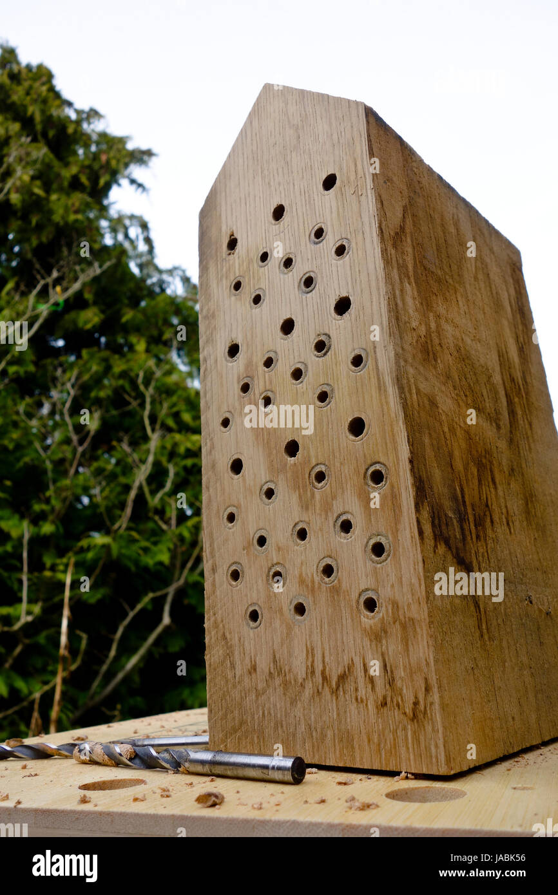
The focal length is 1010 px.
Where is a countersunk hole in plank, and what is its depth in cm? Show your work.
Pixel: (425, 794)
Endpoints: (384, 795), (466, 793)
Apparent span = √((466 - 384)² + (795 - 793)²) = 82 px
Actual span ≈ 3.1 cm
Distance from the camera = focal length · actual span / apparent span = 1010 · 3.1 / 82 = 38.2 cm
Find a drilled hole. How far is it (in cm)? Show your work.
Pixel: (113, 784)
Endpoints: (78, 787), (146, 780)
Apparent span = √((146 - 78)² + (787 - 780)²) = 68 px
Actual span ≈ 2.8 cm
Distance from the camera = focal length · actual span / apparent span = 1010 · 2.8 / 68 = 41.6 cm
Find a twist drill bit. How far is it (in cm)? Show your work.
Pixel: (193, 762)
Endpoints: (73, 753), (305, 771)
Apparent span = √((305 - 73)² + (771 - 753)²) = 233 px
Actual span ≈ 9.8 cm
Distance from the camera = focal length · actual span / apparent span = 1010 · 9.8 / 233 = 42.5 cm
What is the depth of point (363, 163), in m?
0.468
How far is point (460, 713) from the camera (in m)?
0.411
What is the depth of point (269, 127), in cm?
52.7
